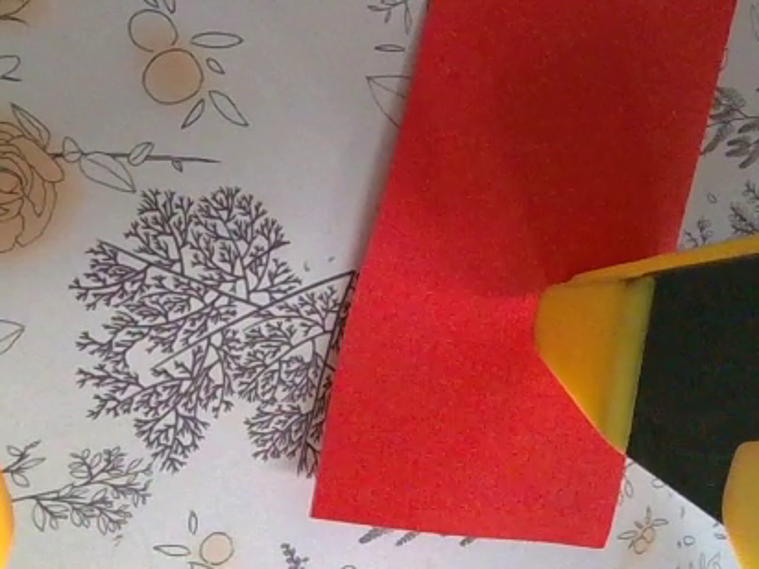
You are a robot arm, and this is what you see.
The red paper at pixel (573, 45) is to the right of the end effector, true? yes
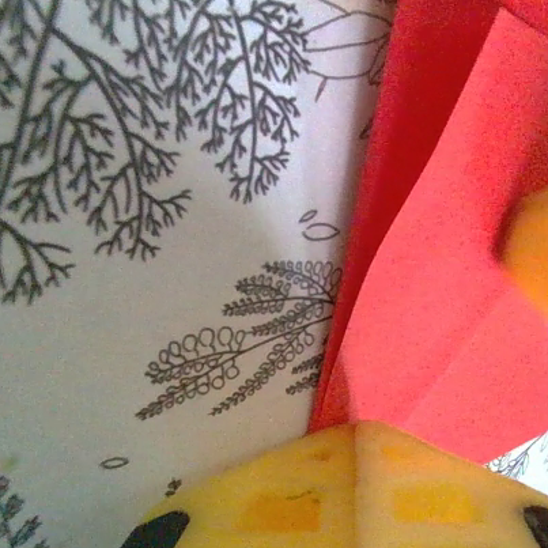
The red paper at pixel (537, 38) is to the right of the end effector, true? yes
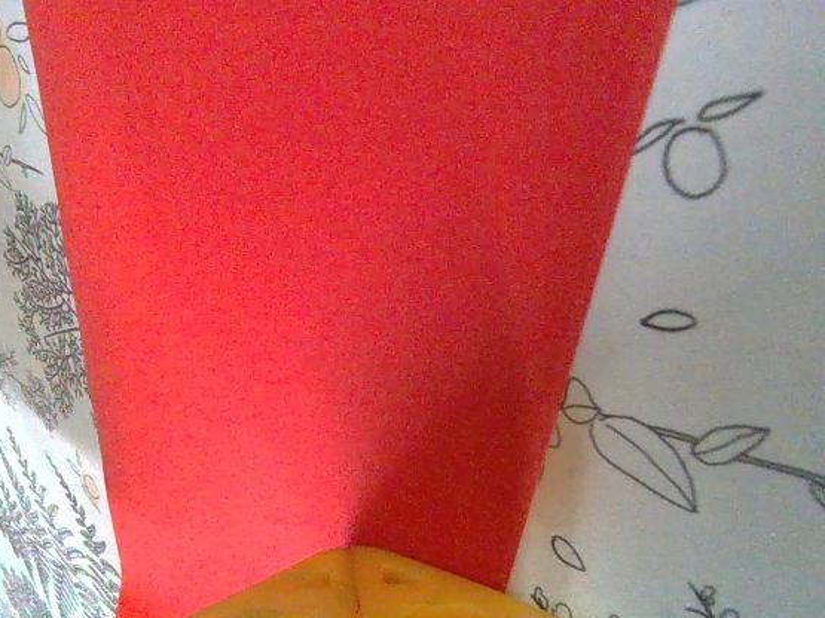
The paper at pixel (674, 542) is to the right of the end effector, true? yes
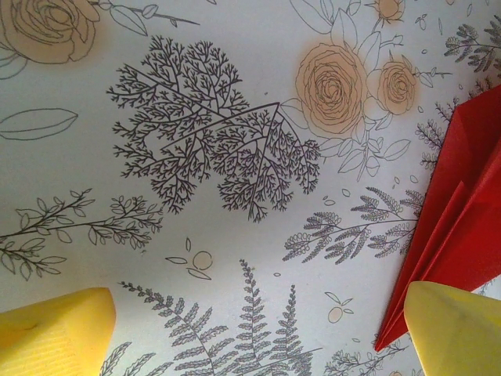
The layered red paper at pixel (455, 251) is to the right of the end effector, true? yes
